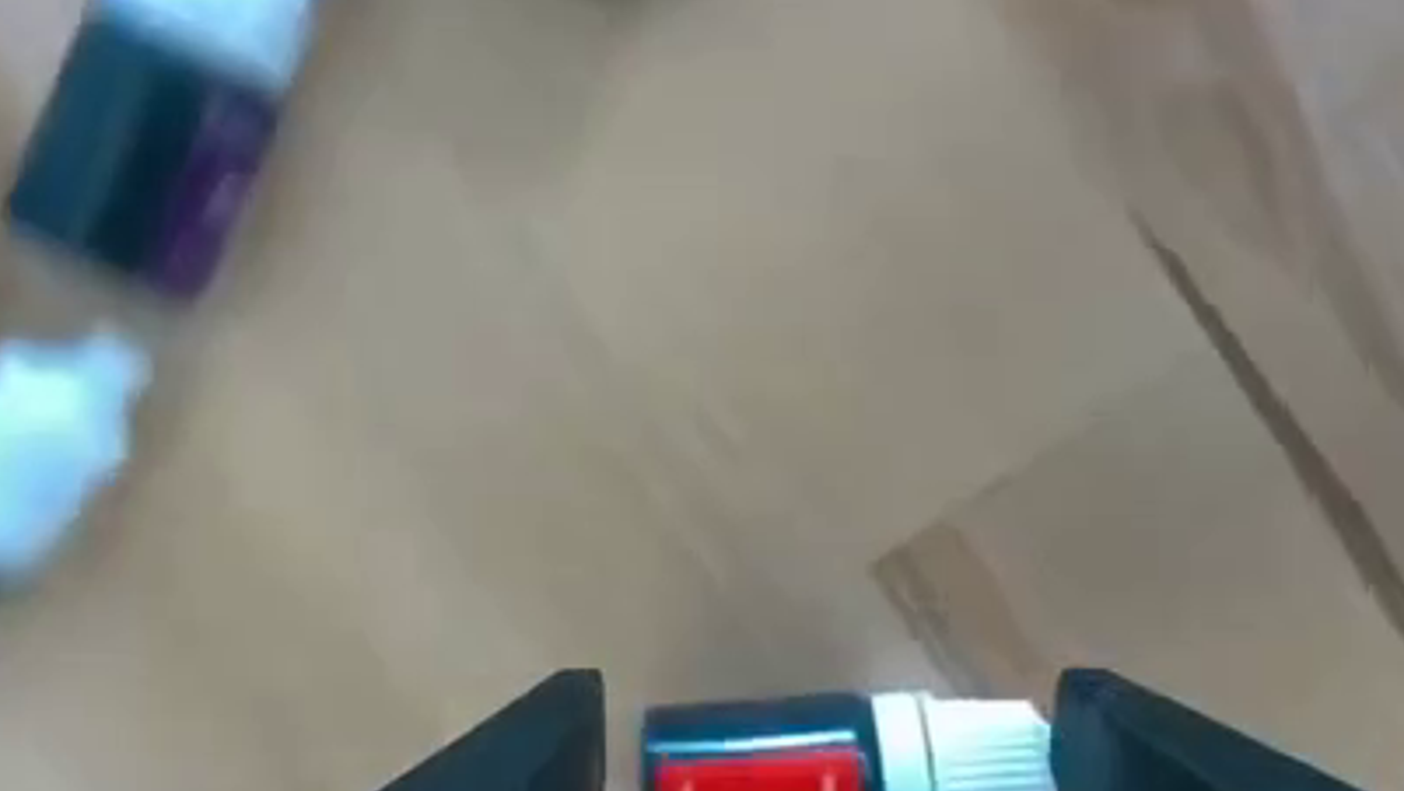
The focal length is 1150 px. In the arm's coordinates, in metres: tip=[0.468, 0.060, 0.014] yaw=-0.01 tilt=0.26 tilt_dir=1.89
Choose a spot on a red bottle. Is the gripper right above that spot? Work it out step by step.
Red bottle: at (842, 782)
Spot straight below the gripper: (860, 713)
Gap right in the picture ~ -0.002 m
Gap up in the picture ~ -0.006 m
Picture right, in the arm's axes = (cos(yaw), sin(yaw)) = (cos(-0.01), sin(-0.01)) = (1.000, -0.010)
Picture up, in the arm's axes = (-sin(yaw), cos(yaw)) = (0.010, 1.000)
Move = gap right * picture right + gap up * picture up = -0.002 * (1.000, -0.010) + (-0.006) * (0.010, 1.000) = (-0.002, -0.006) m
New position = tip + move = (0.468, 0.060) + (-0.002, -0.006) = (0.466, 0.054) m
Distance to move = sqrt((-0.002)**2 + (-0.006)**2) = 0.006 m
Lined up (within 0.02 m)? 0.006 < 0.02, so yes
